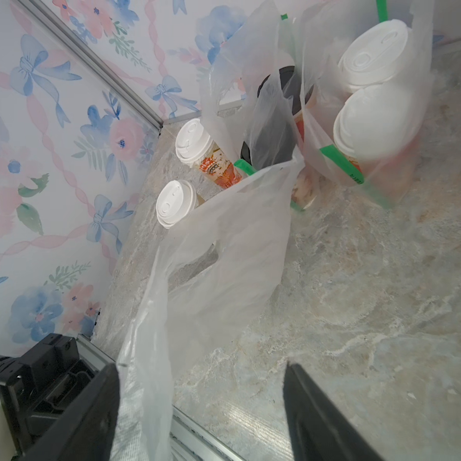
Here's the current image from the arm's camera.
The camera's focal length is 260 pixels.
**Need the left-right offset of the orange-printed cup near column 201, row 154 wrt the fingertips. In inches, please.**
0.6 inches to the left.

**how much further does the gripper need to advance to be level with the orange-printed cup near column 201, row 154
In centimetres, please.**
About 43.2 centimetres along the axis.

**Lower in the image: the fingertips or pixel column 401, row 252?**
The fingertips are lower in the image.

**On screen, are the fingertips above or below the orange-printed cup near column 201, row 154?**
In the picture, the fingertips are below the orange-printed cup near column 201, row 154.

